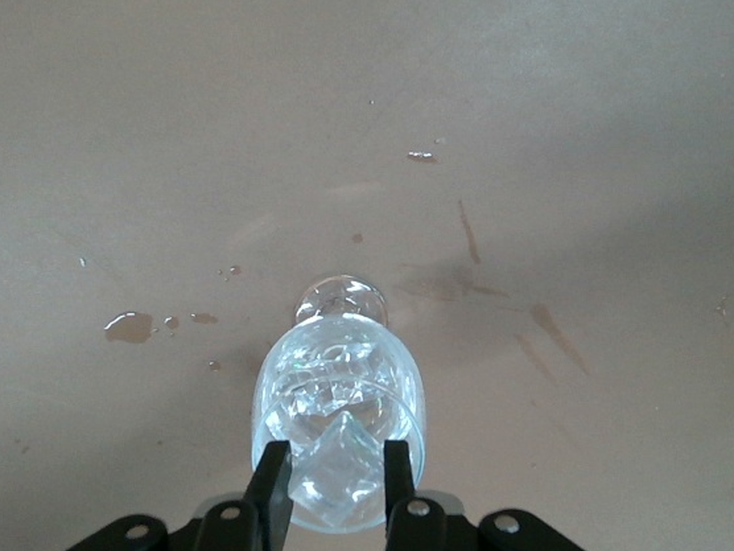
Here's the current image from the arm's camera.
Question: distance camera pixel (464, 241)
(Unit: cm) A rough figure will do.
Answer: ~37 cm.

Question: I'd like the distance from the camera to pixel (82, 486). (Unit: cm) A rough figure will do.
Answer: ~40 cm.

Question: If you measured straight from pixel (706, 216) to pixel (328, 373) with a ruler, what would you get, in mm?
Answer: ~323 mm.

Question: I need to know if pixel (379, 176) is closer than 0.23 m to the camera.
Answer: No.

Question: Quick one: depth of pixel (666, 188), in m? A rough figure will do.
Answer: ~0.37 m.

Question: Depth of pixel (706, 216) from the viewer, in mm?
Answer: ~378 mm.

